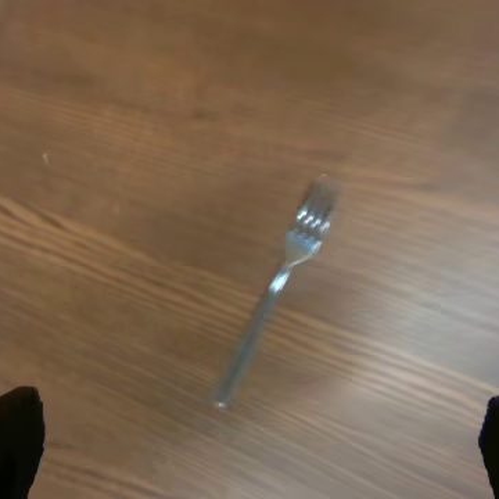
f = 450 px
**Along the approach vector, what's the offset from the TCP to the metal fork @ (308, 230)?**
9.4 inches

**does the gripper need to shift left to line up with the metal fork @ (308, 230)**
no

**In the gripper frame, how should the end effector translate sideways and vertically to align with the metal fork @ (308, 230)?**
1.3 inches right, 2.5 inches down

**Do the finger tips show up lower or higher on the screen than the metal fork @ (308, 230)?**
lower

